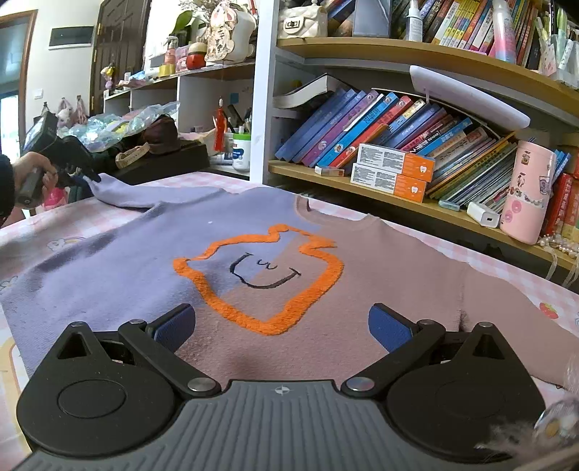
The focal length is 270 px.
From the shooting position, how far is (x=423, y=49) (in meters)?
0.319

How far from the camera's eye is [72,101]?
1684 mm

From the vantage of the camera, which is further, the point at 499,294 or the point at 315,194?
the point at 315,194

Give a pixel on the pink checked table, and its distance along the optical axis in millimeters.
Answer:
(507, 275), 291 millimeters

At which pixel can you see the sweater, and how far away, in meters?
(253, 261), 0.272 meters

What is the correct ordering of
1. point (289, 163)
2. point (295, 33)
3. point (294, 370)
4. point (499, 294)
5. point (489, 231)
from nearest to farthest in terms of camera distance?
1. point (294, 370)
2. point (499, 294)
3. point (489, 231)
4. point (295, 33)
5. point (289, 163)

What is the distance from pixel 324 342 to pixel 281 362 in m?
0.037

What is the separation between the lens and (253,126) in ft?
1.806

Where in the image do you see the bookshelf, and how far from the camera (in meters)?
[386, 197], 0.454 meters

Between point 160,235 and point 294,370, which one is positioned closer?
point 294,370

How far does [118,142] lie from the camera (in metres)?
0.582

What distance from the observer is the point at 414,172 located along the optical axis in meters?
0.418

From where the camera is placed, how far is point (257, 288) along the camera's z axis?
0.764ft

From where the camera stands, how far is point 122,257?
0.256m

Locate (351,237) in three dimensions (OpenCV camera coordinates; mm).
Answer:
(88, -5, 327)

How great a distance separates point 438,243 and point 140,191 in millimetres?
539

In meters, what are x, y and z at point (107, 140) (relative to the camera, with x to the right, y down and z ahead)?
(-0.421, -0.246, 0.526)

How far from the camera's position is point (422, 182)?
41.6 centimetres

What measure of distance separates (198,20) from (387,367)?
1369 mm

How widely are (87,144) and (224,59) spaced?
39.1 cm
